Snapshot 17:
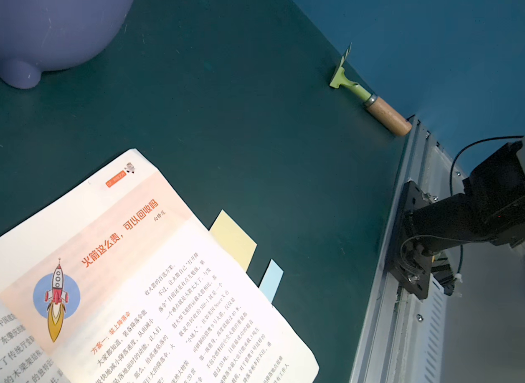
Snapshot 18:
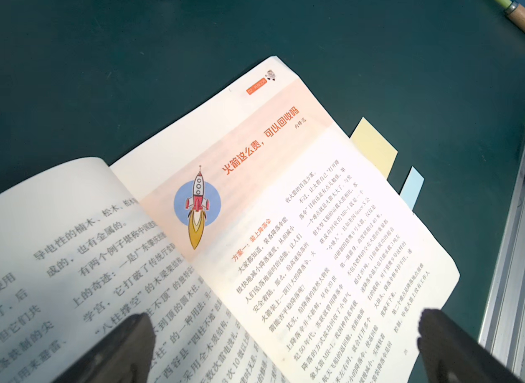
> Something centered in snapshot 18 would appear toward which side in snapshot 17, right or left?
left
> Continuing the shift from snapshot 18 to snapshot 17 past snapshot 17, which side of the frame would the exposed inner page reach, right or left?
left
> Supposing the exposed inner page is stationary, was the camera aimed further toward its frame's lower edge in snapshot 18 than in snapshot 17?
yes
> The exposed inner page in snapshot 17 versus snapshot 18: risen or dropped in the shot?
dropped
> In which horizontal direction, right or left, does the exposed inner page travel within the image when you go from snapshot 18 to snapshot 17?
left
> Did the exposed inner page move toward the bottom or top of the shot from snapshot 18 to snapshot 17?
bottom
